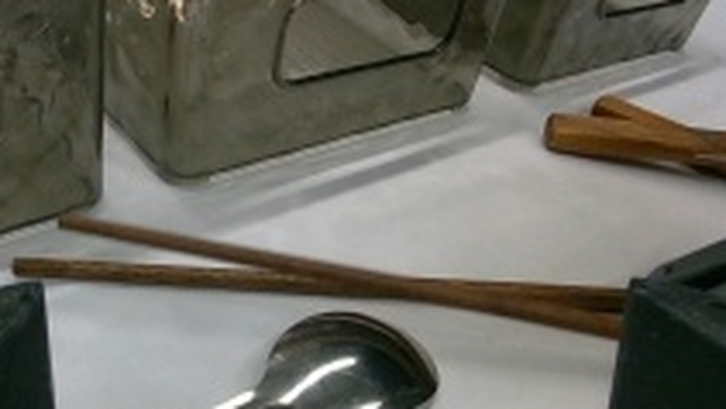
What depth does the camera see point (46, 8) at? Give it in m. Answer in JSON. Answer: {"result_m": 0.177}
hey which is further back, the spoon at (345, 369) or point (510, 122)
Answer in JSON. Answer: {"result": "point (510, 122)"}
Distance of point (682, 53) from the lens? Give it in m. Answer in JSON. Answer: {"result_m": 0.438}
